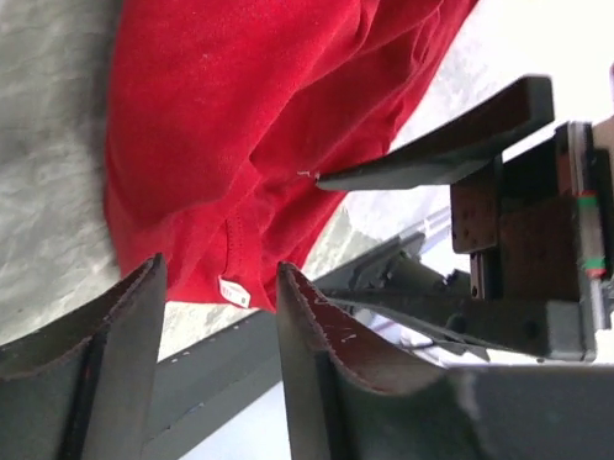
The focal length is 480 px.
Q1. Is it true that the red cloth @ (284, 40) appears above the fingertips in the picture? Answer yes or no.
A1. Yes.

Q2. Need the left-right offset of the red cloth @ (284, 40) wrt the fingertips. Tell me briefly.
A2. Best guess: 2.0 centimeters to the right.

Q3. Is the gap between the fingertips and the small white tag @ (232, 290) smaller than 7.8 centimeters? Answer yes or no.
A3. no

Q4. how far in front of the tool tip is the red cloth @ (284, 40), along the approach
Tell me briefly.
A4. Looks like 6.9 centimeters.

